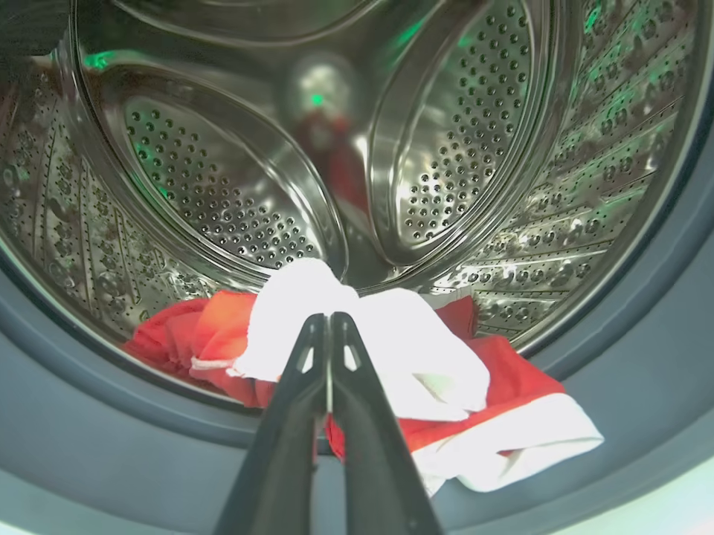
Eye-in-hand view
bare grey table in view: No.
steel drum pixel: column 221, row 186
